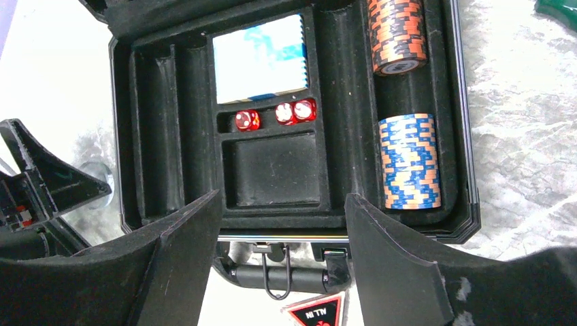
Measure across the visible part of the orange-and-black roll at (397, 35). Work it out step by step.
Physical size ≈ 3.8 cm
Edges: (370, 38), (424, 33)
Size in the image = √((424 - 370)² + (38 - 33)²) = 54 px
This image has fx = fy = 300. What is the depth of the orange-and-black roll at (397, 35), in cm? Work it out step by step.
Distance = focal length · physical size / size in the image = 300 · 3.8 / 54 = 21.1 cm
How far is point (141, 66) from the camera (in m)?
0.317
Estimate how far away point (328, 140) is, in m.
0.253
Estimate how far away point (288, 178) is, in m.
0.280
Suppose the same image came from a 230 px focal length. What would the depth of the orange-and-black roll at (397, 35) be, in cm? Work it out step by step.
Distance = focal length · physical size / size in the image = 230 · 3.8 / 54 = 16.2 cm
